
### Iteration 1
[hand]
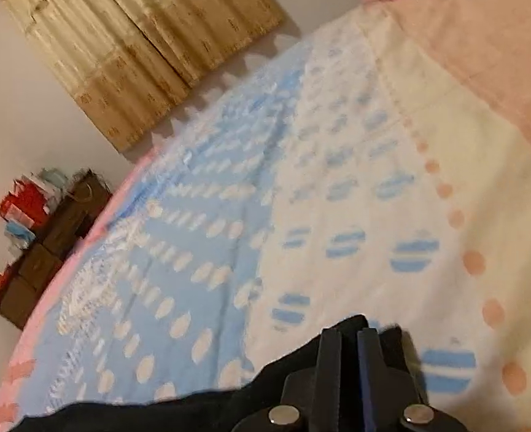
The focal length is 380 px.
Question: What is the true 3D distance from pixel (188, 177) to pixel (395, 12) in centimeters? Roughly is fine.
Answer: 55 cm

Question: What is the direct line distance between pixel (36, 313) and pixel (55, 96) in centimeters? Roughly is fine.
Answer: 218 cm


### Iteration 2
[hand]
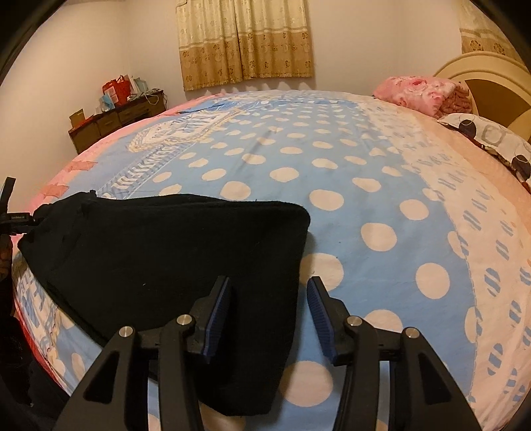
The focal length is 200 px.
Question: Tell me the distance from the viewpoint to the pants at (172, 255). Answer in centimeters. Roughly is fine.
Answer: 13 cm

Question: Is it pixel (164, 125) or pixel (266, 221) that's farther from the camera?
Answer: pixel (164, 125)

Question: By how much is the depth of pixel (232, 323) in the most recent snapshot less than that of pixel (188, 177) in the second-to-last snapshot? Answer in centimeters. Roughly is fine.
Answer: 64 cm

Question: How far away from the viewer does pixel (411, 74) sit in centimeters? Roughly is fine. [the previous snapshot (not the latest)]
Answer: 41 cm

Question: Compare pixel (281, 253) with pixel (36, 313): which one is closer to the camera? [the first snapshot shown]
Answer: pixel (281, 253)

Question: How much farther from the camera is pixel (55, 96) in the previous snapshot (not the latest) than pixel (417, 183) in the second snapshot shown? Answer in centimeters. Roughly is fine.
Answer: 229 cm

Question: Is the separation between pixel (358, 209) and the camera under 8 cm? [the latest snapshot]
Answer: no

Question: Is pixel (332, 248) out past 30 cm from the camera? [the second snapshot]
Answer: no

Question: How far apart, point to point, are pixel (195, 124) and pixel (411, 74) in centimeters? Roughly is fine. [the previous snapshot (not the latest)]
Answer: 111 cm

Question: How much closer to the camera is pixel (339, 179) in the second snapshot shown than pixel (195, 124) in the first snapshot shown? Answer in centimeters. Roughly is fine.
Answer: 120 cm

